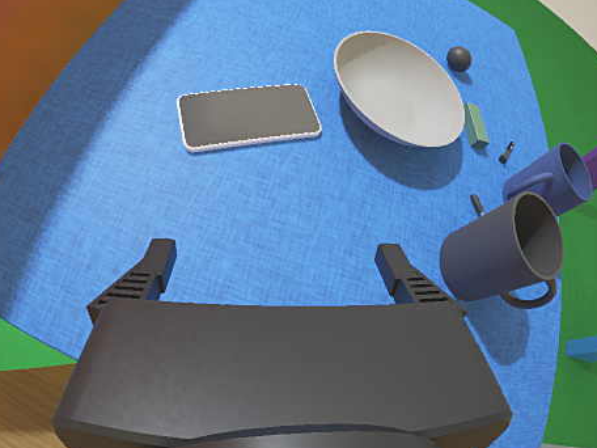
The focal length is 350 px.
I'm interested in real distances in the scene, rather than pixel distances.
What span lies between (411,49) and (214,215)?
1.130 ft

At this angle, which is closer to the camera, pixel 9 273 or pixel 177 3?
pixel 9 273

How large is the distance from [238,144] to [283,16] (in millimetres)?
240

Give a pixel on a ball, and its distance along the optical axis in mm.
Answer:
[458,59], 465 mm

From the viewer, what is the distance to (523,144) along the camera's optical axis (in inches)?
19.19

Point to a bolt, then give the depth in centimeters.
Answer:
(504, 155), 44.2 centimeters

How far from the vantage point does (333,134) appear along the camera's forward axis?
0.382 metres

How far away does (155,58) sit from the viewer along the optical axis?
0.358m

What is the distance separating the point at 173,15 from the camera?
39.1 centimetres

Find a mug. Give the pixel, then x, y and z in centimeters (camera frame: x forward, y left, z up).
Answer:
(498, 253), at (28.0, -18.1, -2.7)

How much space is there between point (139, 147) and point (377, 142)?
0.265m

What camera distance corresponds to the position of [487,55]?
1.830 feet

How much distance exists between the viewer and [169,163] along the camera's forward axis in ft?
1.049

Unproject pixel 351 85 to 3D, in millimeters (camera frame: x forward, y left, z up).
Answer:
(406, -69, 169)

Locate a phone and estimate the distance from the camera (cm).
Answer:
(246, 117), 35.0 cm

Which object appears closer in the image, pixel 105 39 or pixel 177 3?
pixel 105 39

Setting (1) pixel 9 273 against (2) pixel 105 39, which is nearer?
(1) pixel 9 273

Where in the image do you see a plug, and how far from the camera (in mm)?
[477,203], 398 mm

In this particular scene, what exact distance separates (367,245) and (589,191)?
0.314 metres

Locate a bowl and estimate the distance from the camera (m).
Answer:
(398,89), 0.434 m

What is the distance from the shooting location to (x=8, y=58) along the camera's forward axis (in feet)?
1.034

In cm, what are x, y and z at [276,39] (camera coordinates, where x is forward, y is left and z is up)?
(41.5, 2.3, 24.2)

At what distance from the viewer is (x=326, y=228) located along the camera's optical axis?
34.0 cm
